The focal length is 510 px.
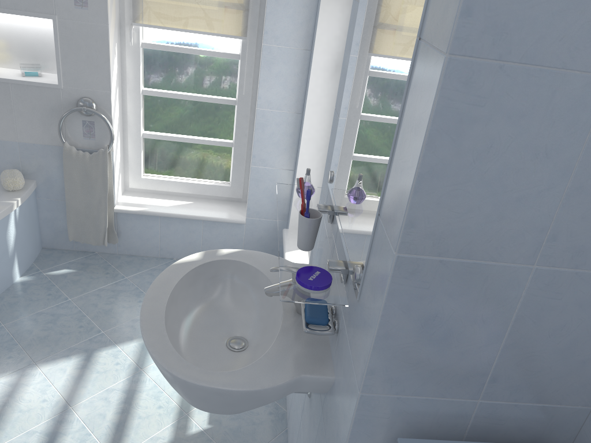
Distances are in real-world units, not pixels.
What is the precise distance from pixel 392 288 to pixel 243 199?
7.83ft

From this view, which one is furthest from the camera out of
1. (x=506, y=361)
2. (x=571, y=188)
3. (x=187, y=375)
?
(x=187, y=375)

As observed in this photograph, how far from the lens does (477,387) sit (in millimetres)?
1040

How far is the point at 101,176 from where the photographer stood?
2811 mm

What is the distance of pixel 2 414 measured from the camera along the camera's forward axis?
6.68 ft

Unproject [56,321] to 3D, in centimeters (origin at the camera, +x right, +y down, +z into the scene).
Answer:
(-119, 50, 255)

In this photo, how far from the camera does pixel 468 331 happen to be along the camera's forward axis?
3.18 ft

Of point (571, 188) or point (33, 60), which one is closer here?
point (571, 188)

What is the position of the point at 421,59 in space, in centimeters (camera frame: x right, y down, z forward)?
(21, -26, 83)

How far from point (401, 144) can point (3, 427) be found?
76.7 inches

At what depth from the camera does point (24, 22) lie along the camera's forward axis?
267cm

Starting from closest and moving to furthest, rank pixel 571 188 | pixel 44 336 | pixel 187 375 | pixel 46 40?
pixel 571 188, pixel 187 375, pixel 44 336, pixel 46 40

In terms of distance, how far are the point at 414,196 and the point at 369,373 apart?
1.27ft

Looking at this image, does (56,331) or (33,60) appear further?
(33,60)

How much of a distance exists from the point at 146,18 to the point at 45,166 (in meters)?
0.99

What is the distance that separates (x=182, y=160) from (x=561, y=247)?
251 cm

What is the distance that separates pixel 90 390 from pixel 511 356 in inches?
71.9

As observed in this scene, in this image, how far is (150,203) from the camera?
3.05m

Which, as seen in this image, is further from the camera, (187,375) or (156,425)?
(156,425)

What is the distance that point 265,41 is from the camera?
2.59 m

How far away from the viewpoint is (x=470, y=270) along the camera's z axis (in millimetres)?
903

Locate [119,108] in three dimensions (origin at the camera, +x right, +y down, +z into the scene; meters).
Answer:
(-0.98, -0.63, 2.86)

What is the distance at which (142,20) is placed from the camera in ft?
8.78
